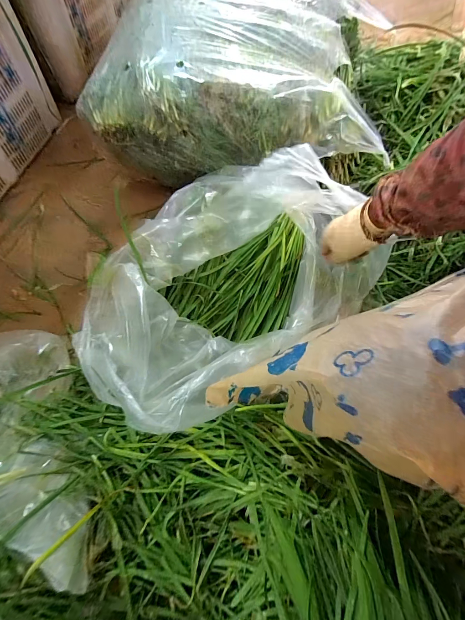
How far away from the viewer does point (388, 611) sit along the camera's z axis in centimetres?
26.3

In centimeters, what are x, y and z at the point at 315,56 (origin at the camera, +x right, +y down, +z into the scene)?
(18.5, -56.3, 62.1)

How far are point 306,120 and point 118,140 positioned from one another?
0.428 m

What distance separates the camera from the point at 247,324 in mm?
609

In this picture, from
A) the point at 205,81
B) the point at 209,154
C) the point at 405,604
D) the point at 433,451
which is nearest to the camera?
the point at 433,451

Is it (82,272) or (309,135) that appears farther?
(82,272)

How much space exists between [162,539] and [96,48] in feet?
4.527

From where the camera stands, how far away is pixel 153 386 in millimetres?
478

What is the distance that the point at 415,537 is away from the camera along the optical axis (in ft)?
1.041

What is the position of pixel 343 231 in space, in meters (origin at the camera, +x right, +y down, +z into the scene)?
(0.181, -0.128, 0.456)

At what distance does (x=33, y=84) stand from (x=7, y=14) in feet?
0.445

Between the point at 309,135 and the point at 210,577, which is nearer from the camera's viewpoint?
the point at 210,577

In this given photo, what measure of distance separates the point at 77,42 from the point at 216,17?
55.5 cm

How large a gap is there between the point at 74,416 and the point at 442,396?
1.979 feet

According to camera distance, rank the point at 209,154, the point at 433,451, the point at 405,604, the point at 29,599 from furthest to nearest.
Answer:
1. the point at 209,154
2. the point at 29,599
3. the point at 405,604
4. the point at 433,451

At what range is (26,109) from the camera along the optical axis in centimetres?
78.1

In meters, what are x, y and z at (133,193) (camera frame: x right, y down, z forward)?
(-0.293, -0.345, 0.827)

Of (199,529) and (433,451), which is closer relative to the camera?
(433,451)

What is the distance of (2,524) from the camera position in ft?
1.340

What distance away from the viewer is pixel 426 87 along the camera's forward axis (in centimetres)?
65.6

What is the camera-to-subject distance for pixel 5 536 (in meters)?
0.397

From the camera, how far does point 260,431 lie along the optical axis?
46.4 cm

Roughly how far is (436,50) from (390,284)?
22.19 inches
